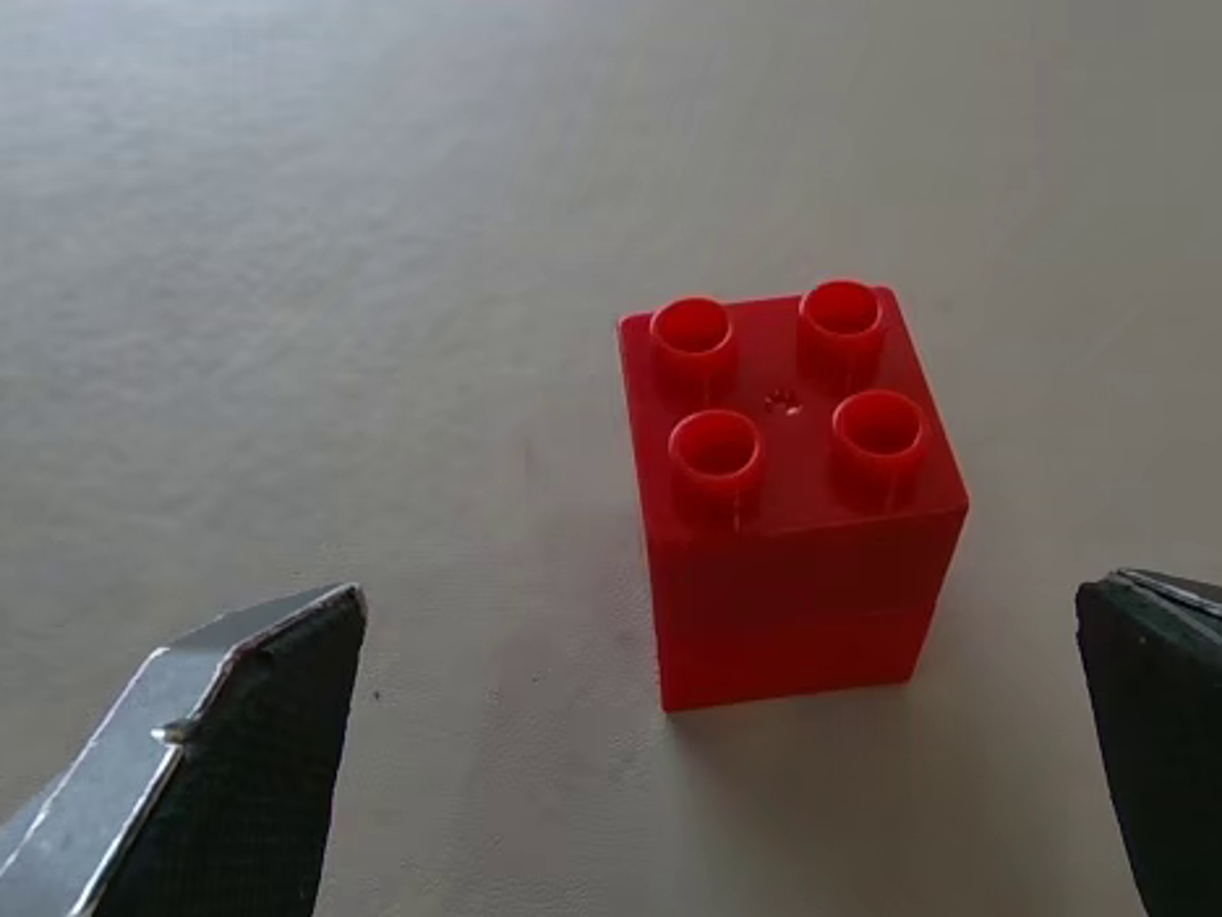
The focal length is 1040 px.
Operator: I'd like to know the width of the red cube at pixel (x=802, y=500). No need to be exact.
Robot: 3 cm
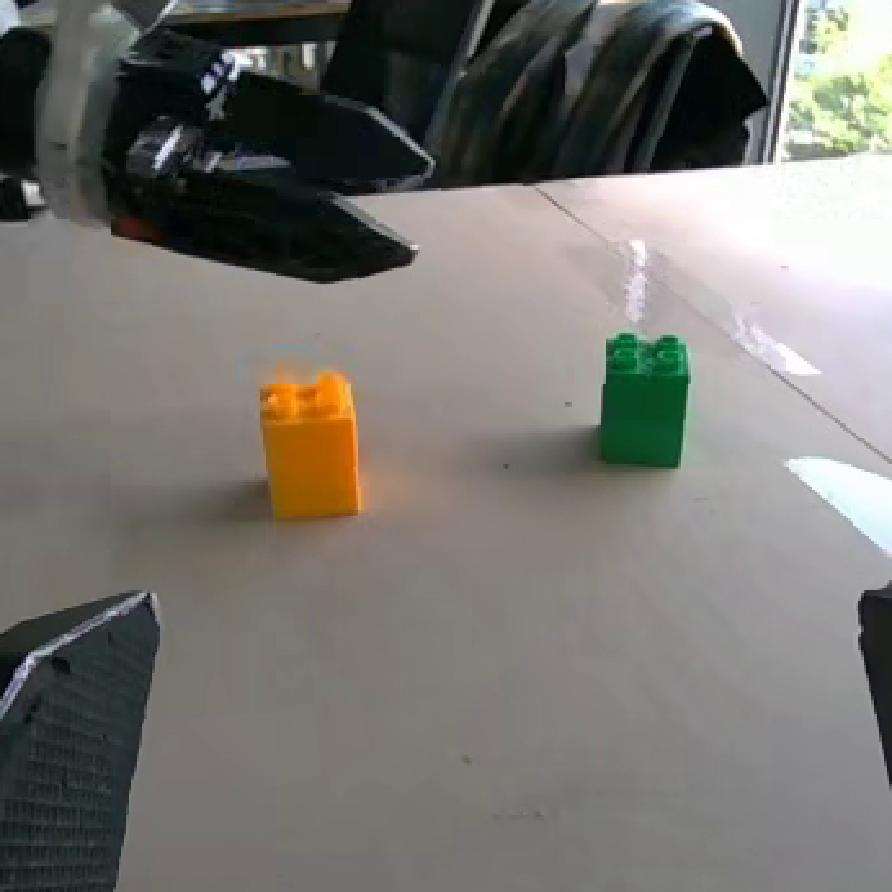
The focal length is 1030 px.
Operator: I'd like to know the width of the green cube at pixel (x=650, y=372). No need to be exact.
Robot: 3 cm
